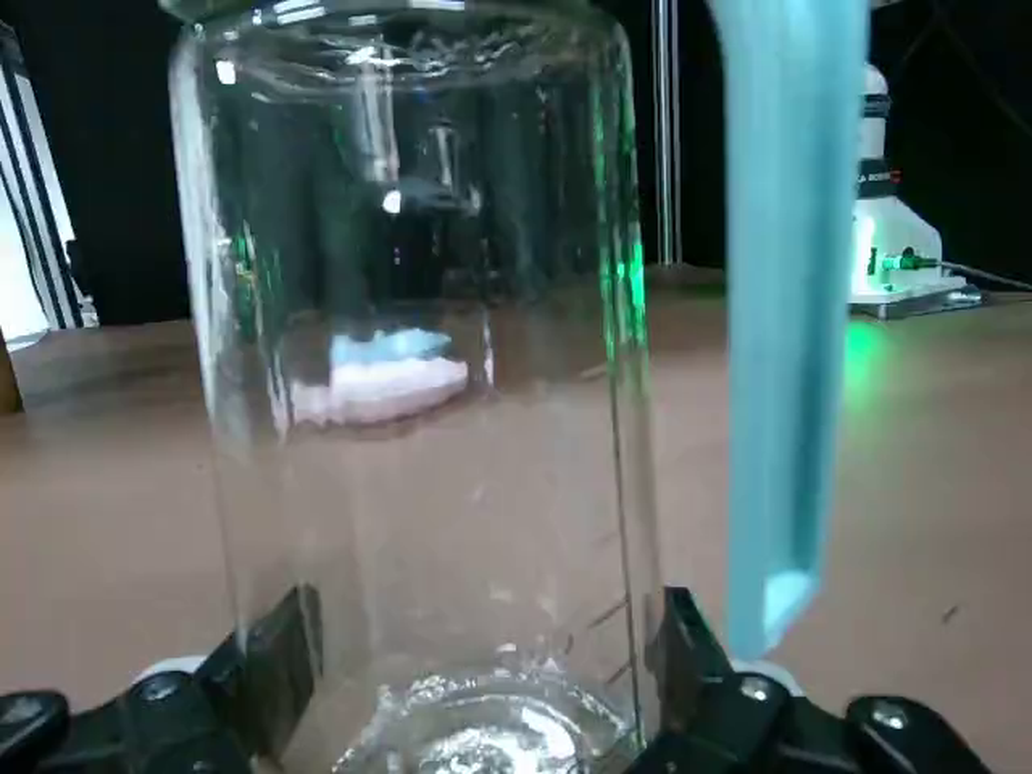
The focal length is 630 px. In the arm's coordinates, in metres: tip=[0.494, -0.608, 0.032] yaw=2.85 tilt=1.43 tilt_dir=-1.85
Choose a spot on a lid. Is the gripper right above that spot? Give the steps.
Lid: pixel (787, 305)
Spot straight below the gripper: (500, 710)
Offset right in the image ~ 0.056 m
Offset up in the image ~ -0.045 m (as if seen from straight overhead; perspective puts the point's pixel above the landing spot)
Image right, in the arm's axes = (cos(yaw), sin(yaw)) = (cos(2.85), sin(2.85)) = (-0.958, 0.287)
Image up, in the arm's axes = (-sin(yaw), cos(yaw)) = (-0.287, -0.958)
Move = offset right * image right + offset up * image up = 0.056 * (-0.958, 0.287) + (-0.045) * (-0.287, -0.958) = (-0.041, 0.059) m
New position = tip + move = (0.494, -0.608) + (-0.041, 0.059) = (0.453, -0.549) m
Distance to move = sqrt((-0.041)**2 + 0.059**2) = 0.072 m
Lined up (within 0.02 m)? 0.072 >= 0.02, so no
